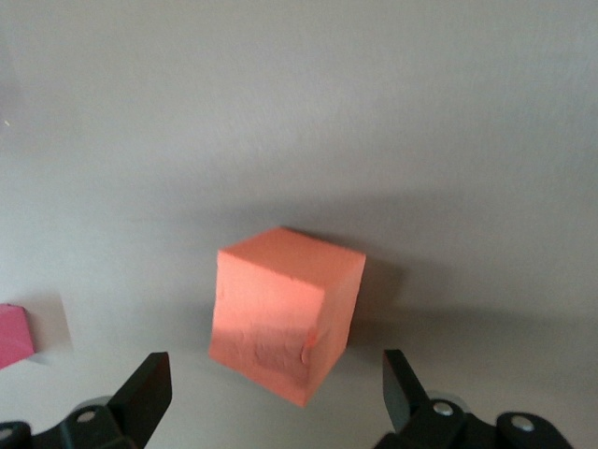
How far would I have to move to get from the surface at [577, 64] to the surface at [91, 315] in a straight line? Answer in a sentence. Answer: Going straight from the surface at [577, 64] to the surface at [91, 315] covers 38.1 cm.
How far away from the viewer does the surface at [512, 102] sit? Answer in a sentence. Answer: Relative to the camera, the surface at [512, 102] sits at a depth of 15.5 cm.
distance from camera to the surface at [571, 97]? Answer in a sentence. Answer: The camera sees the surface at [571, 97] at a depth of 14.6 cm.
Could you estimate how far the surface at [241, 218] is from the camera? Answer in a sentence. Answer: Seen from the camera, the surface at [241, 218] lies at a depth of 23.6 cm.
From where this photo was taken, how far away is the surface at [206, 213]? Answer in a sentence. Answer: Looking through the camera, the surface at [206, 213] is about 24.9 cm away.
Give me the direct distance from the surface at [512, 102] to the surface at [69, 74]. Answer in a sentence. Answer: Measured in 3D, the distance from the surface at [512, 102] to the surface at [69, 74] is 30.4 cm.
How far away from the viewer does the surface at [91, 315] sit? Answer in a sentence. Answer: The surface at [91, 315] lies at roughly 32.6 cm from the camera.
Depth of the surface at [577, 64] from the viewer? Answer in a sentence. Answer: The camera sees the surface at [577, 64] at a depth of 14.3 cm.
